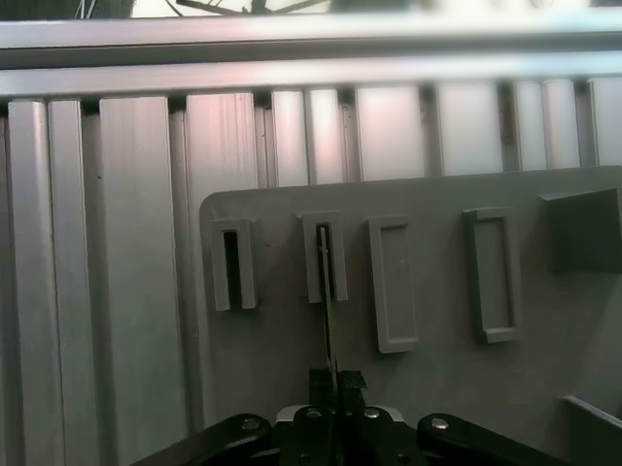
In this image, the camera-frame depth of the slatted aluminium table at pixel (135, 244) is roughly seven inches.
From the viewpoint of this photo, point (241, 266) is six inches away.
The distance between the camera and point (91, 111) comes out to seven inches.
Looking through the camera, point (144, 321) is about seven inches away.
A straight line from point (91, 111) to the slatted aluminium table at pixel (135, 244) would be three inches long.
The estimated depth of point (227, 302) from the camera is six inches.
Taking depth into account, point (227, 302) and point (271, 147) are three inches apart.
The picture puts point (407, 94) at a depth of seven inches.
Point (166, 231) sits seven inches from the camera.
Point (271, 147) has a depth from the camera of seven inches.
